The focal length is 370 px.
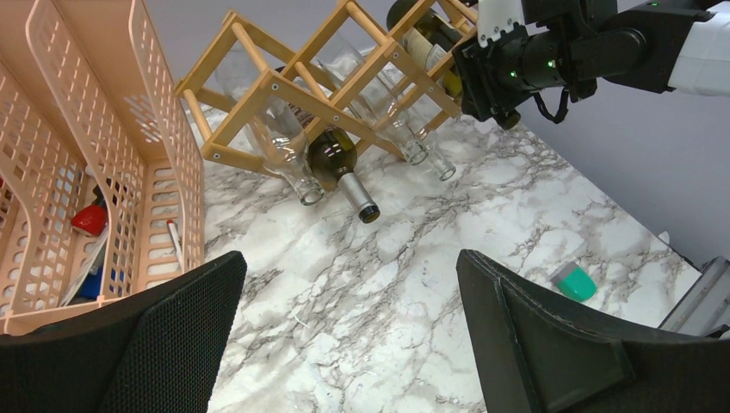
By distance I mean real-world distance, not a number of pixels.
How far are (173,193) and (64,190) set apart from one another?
5.05 inches

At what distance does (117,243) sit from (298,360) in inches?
10.21

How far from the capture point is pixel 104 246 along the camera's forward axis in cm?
43.5

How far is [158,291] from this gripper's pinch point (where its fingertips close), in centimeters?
7.0

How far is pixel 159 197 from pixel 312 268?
25.4cm

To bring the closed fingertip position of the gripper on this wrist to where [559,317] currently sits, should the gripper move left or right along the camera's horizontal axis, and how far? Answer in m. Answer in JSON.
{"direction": "right", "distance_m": 0.049}

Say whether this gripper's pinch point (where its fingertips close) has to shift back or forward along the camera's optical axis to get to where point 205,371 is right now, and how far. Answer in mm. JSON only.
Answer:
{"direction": "back", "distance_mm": 38}

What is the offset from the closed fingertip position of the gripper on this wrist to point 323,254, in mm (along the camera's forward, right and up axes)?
(389, -58, -43)

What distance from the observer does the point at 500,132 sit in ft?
2.384

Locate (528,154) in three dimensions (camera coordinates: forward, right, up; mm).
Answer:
(703, 303, 107)

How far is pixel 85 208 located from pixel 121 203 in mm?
73

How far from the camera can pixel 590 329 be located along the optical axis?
0.233ft

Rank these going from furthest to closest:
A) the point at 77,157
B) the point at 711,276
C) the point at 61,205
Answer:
the point at 711,276 > the point at 77,157 > the point at 61,205

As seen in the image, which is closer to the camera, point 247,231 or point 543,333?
point 543,333

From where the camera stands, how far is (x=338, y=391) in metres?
0.444

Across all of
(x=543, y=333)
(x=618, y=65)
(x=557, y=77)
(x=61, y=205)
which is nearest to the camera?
(x=543, y=333)

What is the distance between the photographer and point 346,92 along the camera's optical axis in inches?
17.86

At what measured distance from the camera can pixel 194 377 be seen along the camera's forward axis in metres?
0.104

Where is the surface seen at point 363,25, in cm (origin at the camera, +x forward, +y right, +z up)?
(46.5, -0.6, 23.3)

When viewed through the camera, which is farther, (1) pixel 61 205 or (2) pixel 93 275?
(1) pixel 61 205

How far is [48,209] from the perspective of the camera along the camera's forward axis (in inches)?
17.76

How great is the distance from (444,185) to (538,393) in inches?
22.33

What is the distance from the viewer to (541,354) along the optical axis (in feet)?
0.268

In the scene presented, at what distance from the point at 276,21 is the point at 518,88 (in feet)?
1.444

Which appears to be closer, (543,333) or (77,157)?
(543,333)

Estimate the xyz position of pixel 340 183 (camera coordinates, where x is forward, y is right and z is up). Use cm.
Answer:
(50.7, -3.8, 3.7)

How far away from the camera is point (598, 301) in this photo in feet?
1.812
